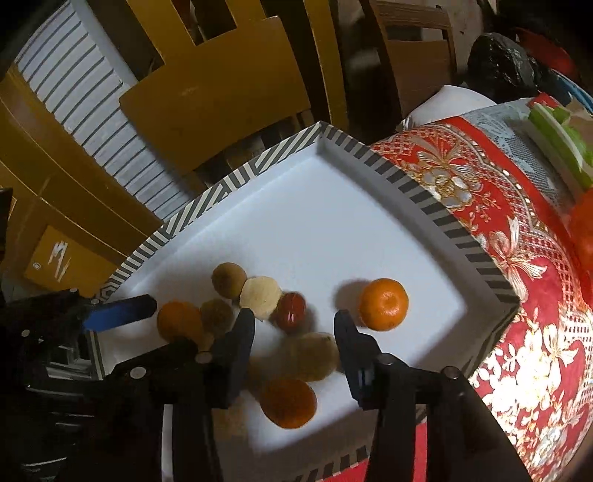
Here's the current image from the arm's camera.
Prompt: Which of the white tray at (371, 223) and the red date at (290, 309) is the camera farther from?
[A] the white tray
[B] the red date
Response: [A]

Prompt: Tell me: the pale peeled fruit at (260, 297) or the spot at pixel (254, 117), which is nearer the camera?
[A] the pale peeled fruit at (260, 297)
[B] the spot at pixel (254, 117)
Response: [A]

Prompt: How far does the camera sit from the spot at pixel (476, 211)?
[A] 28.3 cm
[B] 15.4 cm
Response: [B]

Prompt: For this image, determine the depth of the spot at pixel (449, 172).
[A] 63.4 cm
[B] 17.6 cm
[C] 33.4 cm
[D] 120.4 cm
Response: [B]

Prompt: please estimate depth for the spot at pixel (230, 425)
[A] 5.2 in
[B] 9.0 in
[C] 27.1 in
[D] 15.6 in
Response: [A]

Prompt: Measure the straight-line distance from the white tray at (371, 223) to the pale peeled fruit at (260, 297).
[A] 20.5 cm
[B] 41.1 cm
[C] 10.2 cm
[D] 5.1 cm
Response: [C]

